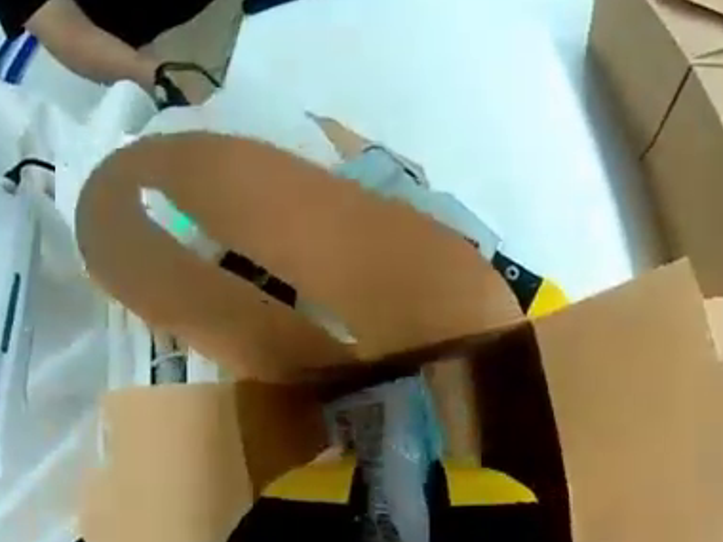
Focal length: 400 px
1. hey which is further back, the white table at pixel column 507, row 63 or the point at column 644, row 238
the white table at pixel column 507, row 63
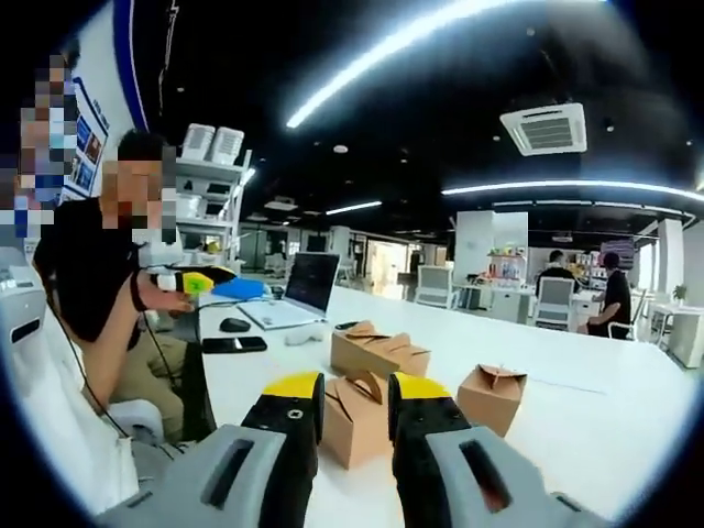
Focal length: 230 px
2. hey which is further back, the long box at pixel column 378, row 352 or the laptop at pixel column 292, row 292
the laptop
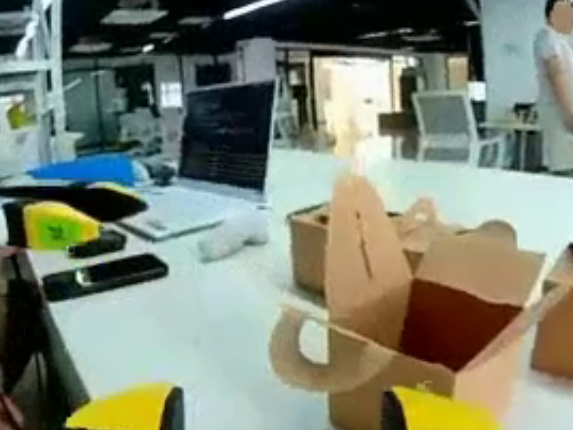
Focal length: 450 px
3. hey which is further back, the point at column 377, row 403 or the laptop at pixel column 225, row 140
the laptop at pixel column 225, row 140
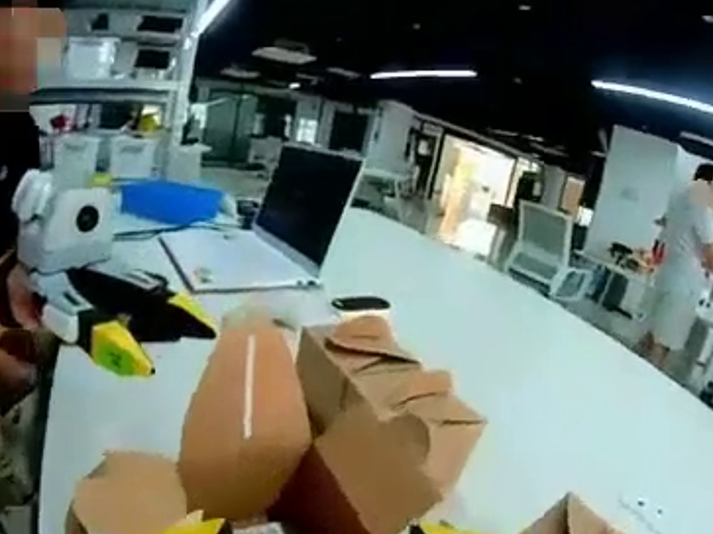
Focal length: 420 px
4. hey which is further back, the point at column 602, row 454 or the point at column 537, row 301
the point at column 537, row 301
